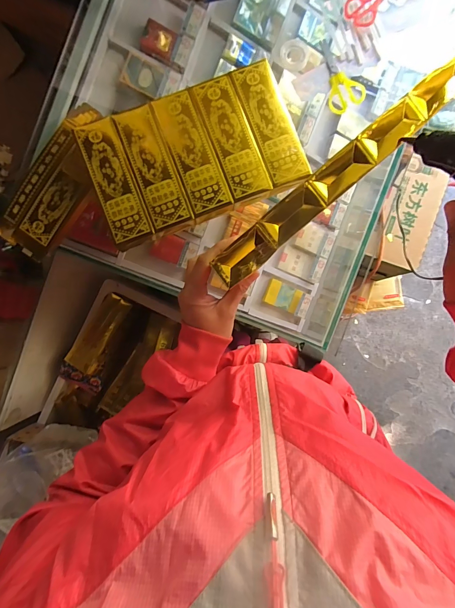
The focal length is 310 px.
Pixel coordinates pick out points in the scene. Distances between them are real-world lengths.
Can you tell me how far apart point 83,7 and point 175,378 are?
640mm

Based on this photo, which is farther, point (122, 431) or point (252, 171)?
point (252, 171)

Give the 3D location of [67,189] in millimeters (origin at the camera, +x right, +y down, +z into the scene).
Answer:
(-265, -189, 506)

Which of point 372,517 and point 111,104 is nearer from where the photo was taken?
point 372,517

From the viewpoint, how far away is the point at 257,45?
606 millimetres

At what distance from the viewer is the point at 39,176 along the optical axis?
1.663ft

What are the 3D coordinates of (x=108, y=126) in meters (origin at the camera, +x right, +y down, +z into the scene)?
(-0.183, -0.273, 0.471)

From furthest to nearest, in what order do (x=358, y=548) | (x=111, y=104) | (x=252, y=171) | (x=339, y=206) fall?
(x=339, y=206) > (x=111, y=104) > (x=252, y=171) > (x=358, y=548)

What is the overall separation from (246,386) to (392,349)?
1238mm

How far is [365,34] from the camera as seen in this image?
49.1cm

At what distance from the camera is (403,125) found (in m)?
0.31

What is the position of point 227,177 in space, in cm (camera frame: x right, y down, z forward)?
(0.0, -19.4, 47.0)

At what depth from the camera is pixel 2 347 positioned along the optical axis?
0.97 meters

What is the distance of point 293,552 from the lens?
173mm

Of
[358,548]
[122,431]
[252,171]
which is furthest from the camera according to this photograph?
[252,171]

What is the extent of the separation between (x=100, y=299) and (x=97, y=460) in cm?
67.6

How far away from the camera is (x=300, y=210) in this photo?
316 millimetres

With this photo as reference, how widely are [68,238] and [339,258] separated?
55.5cm

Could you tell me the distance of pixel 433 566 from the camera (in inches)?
6.58

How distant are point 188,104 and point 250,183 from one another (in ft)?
0.52

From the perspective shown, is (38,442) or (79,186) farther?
(38,442)

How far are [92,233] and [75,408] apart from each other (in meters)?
0.62

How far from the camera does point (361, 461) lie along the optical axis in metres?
0.21
